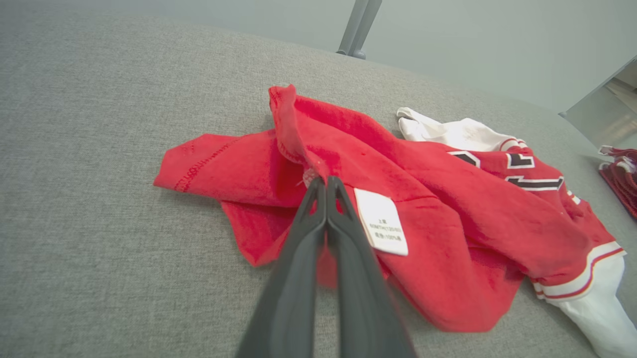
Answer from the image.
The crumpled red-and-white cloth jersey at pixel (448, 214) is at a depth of 14.2 cm.
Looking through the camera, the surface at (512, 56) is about 73.6 cm away.
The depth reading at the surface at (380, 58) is 70.0 cm.
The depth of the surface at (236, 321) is 13.0 cm.
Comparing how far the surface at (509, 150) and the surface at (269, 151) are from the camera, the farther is the surface at (509, 150).
